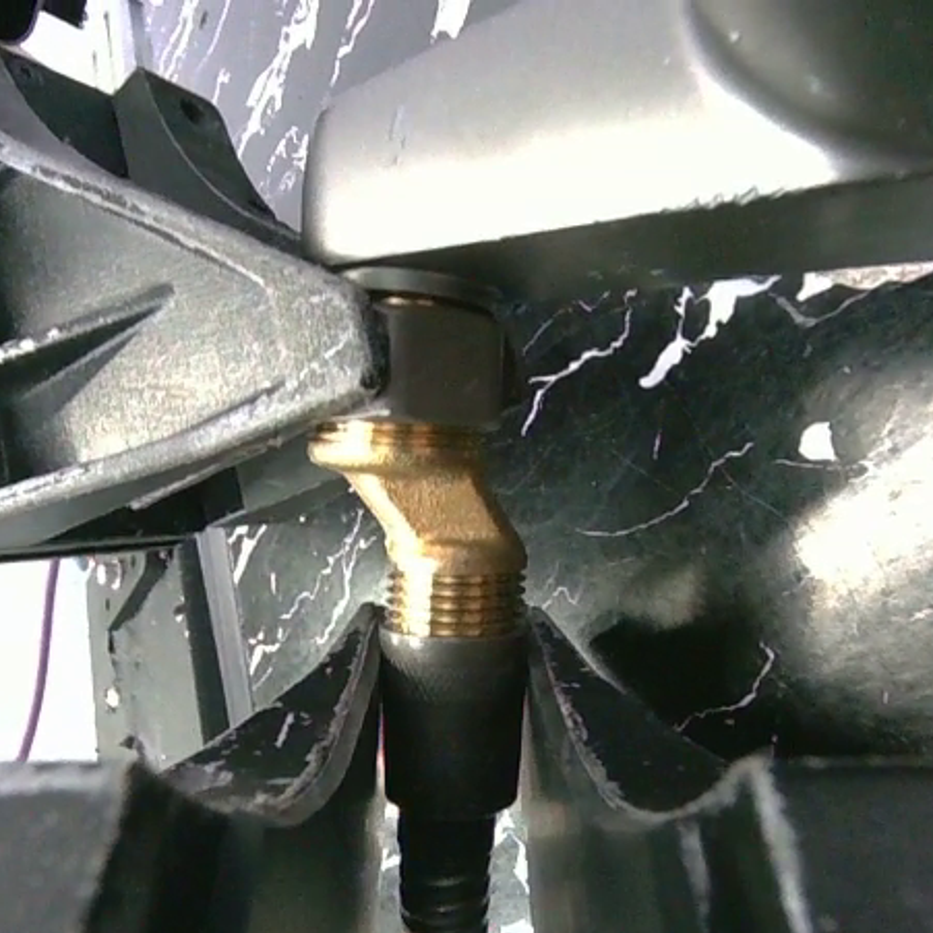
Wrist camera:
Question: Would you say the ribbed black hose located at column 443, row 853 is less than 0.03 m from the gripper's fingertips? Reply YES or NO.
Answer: NO.

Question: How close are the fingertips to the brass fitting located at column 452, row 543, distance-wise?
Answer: Something like 4.4 cm.

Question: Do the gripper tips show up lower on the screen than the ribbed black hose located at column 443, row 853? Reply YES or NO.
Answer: NO.

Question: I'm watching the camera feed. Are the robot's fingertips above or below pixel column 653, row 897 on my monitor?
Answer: In the picture, the robot's fingertips are above pixel column 653, row 897.

